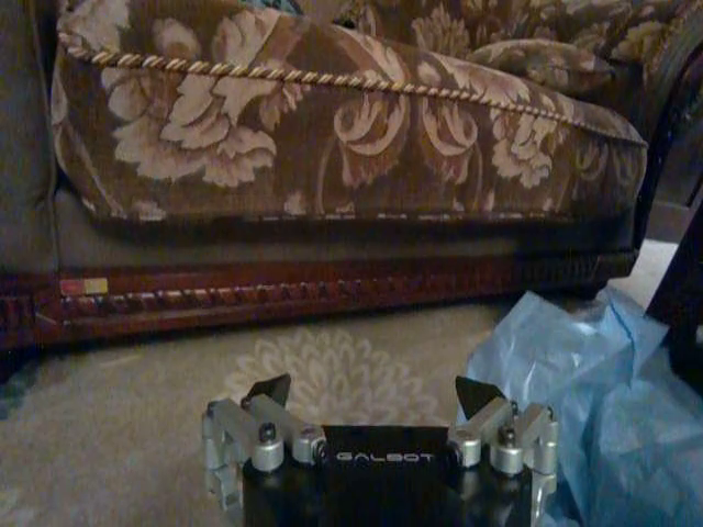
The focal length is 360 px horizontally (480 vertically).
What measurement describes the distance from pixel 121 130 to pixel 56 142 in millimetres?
81

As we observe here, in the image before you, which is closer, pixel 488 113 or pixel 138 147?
pixel 138 147

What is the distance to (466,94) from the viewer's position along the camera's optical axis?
2.073 ft

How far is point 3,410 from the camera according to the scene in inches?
20.80

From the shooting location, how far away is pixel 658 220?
2110 millimetres

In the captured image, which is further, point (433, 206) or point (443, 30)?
point (443, 30)

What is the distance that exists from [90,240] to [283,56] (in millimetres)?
343

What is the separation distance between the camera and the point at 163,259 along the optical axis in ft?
1.865

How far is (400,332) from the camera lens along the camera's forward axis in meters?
0.893

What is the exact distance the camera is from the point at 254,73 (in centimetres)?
46.4

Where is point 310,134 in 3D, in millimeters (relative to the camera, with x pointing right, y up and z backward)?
(-67, 144, -514)

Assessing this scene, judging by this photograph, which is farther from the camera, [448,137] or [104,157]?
[448,137]

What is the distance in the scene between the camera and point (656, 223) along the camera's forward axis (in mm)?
2098

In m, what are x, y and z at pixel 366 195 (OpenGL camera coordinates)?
(0.015, 0.088, -0.581)

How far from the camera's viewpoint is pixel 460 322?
3.261 feet

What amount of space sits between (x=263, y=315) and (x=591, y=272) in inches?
42.43

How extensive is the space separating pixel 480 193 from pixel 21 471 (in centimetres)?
78.2
